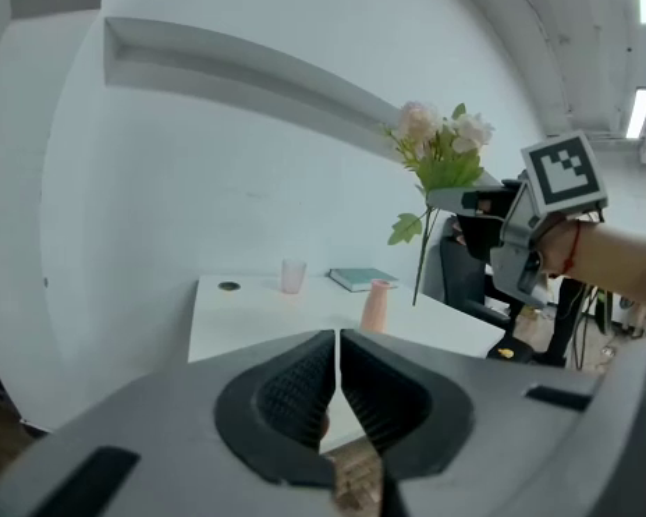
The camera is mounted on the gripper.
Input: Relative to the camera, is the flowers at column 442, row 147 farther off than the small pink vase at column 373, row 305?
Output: No
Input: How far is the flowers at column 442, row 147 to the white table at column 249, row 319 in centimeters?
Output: Around 47.6 cm.
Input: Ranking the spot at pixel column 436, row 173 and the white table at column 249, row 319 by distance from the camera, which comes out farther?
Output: The white table at column 249, row 319, by depth.
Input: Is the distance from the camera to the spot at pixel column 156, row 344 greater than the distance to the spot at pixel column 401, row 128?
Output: Yes
